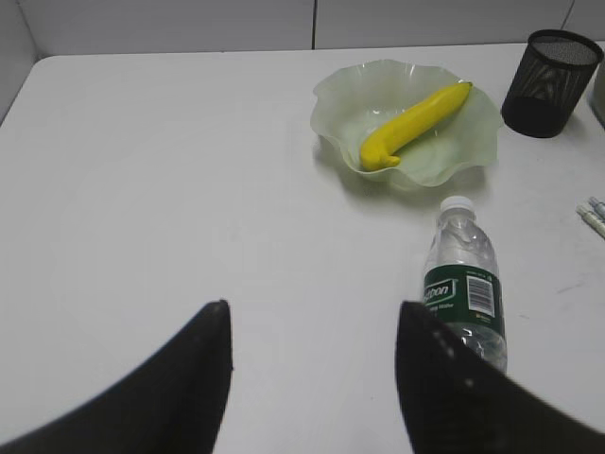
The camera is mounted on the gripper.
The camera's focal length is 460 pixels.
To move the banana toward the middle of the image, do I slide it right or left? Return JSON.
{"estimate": "left"}
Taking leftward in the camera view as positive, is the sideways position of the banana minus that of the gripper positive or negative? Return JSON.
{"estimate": "negative"}
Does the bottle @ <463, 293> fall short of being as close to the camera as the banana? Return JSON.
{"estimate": "no"}
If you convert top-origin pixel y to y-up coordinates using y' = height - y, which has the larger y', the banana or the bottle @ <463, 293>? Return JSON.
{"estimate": "the banana"}
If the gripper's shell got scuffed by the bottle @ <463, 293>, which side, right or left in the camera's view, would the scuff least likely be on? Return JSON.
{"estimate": "left"}
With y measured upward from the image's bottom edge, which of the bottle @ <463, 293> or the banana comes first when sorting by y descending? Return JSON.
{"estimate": "the banana"}
